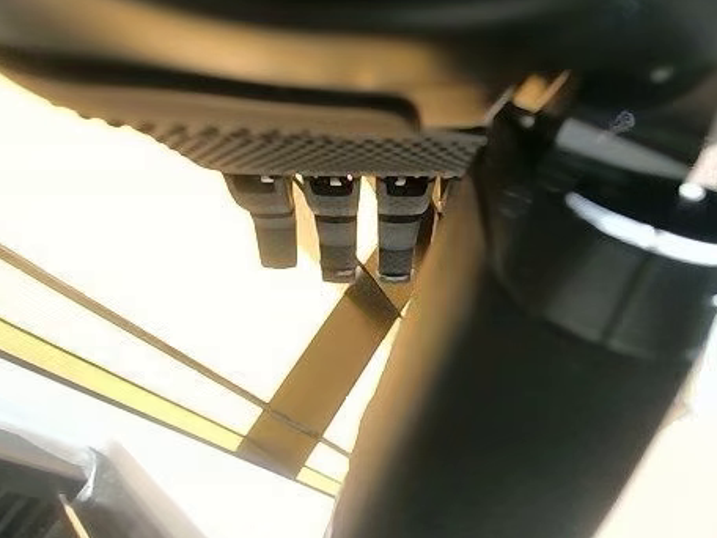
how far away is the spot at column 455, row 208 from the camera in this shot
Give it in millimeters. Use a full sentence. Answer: Along the camera's viewing axis, the spot at column 455, row 208 is 63 millimeters out.
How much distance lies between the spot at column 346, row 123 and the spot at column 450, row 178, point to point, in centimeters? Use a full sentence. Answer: A string stretched from the spot at column 346, row 123 to the spot at column 450, row 178 would measure 2.1 centimeters.
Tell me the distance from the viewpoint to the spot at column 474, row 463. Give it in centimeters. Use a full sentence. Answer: In camera coordinates, the spot at column 474, row 463 has a depth of 6.6 centimeters.
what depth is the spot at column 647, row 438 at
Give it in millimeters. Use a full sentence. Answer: The depth of the spot at column 647, row 438 is 62 millimeters.
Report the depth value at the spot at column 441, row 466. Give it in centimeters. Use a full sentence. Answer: Along the camera's viewing axis, the spot at column 441, row 466 is 6.7 centimeters out.
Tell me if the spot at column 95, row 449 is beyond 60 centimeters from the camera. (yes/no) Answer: no
